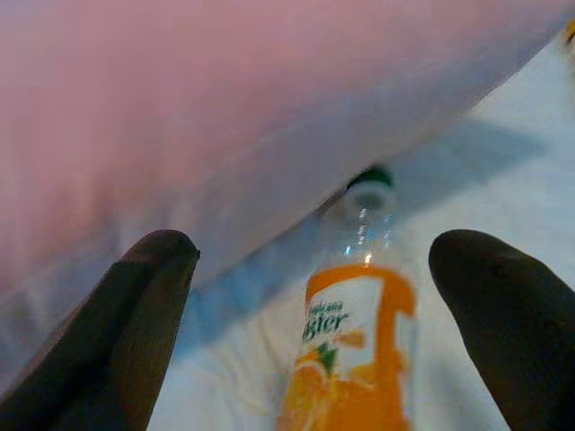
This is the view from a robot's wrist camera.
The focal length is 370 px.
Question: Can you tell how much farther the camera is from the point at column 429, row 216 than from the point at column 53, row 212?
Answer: 4.8 inches

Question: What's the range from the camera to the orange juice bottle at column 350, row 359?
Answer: 5.7 inches

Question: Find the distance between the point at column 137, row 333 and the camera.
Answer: 2.6 inches

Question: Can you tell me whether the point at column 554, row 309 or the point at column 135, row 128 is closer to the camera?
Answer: the point at column 554, row 309

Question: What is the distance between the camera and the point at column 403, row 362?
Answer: 5.9 inches

